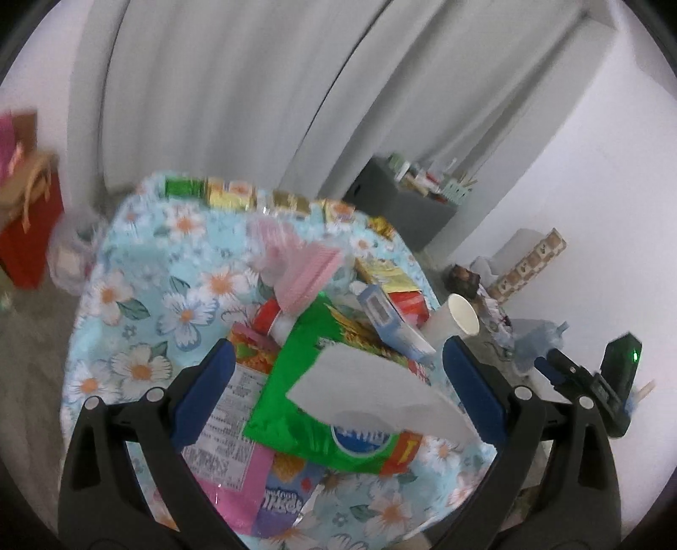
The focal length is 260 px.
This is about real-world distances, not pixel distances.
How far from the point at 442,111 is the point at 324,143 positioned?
2.364ft

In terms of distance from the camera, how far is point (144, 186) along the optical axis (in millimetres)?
335

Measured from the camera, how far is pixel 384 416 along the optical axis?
177 mm

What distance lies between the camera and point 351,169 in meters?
1.22

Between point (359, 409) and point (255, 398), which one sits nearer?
point (359, 409)

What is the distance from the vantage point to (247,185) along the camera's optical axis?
1.425 feet

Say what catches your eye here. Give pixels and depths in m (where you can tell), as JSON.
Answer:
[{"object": "white paper cup", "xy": [458, 317], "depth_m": 0.377}, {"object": "red gift bag", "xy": [32, 231]}, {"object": "pink comb", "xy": [309, 274], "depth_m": 0.250}, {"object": "green wrapper", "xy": [281, 402], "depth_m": 0.197}, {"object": "white paper sheet", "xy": [371, 389], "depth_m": 0.194}, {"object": "blue floral cloth", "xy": [140, 296], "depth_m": 0.225}]

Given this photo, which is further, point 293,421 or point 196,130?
point 196,130

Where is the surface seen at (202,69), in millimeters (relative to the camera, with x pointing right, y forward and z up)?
(-479, 612, 702)

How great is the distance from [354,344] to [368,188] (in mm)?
1166

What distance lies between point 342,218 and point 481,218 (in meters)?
1.28

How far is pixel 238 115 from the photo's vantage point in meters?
0.81

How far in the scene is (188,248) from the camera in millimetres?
297

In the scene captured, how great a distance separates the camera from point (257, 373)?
236 millimetres

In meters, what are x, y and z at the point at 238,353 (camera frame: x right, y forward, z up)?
(-0.104, 0.245, -0.087)

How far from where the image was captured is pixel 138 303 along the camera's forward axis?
0.719ft

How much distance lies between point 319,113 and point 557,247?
1.65 metres
